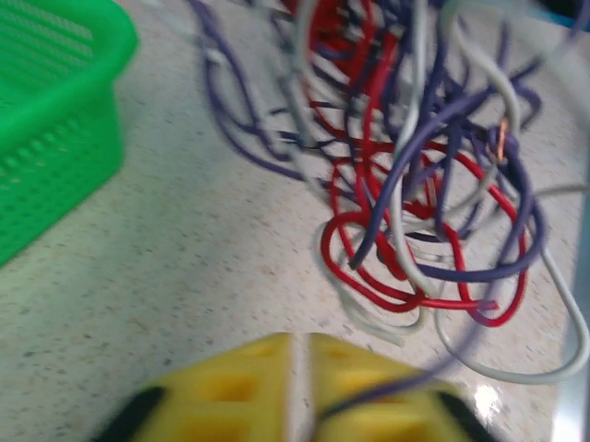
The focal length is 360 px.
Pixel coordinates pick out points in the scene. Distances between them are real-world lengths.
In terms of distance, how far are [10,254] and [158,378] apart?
0.392 feet

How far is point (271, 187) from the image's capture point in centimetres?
26.5

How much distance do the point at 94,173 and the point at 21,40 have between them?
0.132 metres

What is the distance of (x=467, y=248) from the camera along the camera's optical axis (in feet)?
0.786

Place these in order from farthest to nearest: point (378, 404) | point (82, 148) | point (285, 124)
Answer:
point (285, 124) → point (82, 148) → point (378, 404)

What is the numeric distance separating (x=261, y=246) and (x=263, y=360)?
162 millimetres

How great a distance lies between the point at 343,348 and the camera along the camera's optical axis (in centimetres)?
8.0

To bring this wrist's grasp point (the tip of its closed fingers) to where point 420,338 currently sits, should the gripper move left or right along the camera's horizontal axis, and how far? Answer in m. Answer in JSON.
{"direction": "right", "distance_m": 0.071}

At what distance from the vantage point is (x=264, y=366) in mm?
72

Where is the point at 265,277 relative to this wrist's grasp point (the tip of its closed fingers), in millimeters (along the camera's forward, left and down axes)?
(129, 19, 1)

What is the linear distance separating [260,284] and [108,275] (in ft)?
0.306

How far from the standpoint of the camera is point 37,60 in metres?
0.272

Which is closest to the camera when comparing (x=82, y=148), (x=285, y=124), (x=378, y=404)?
(x=378, y=404)

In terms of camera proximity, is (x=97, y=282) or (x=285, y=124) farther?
(x=285, y=124)

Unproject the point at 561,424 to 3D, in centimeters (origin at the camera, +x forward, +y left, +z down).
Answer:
(18.1, -13.5, 10.4)

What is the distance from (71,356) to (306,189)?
0.580 ft

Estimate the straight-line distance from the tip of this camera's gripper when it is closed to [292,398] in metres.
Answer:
0.107

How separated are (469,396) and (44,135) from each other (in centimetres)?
25.7

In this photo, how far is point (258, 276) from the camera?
22.3 cm

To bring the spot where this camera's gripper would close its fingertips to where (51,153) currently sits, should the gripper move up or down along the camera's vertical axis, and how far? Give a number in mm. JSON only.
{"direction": "up", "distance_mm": 70}

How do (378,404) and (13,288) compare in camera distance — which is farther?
(13,288)

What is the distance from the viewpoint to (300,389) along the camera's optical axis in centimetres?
18.6

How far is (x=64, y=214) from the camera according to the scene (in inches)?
9.18

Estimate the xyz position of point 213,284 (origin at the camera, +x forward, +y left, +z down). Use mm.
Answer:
(219, 50, 39)

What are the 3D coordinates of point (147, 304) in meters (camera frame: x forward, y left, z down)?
(0.209, 0.086, 0.049)

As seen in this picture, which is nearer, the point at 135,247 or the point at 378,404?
the point at 378,404

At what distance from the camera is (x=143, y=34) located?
381 mm
